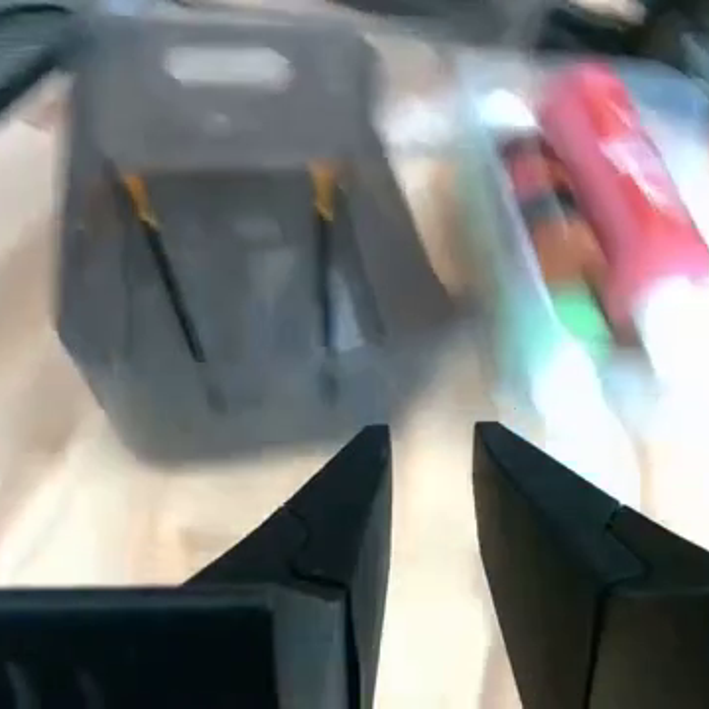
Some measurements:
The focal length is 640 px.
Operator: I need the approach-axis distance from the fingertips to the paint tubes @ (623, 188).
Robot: The paint tubes @ (623, 188) is 18.5 centimeters ahead.
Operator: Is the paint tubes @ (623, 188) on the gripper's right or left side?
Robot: For the paint tubes @ (623, 188), it's right.
